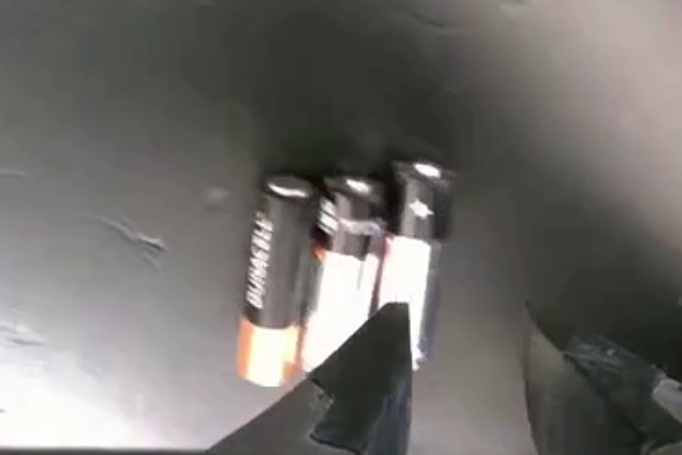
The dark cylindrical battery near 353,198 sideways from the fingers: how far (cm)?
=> left: 2.0 centimetres
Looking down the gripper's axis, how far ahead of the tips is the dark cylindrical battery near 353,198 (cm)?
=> ~2.4 centimetres
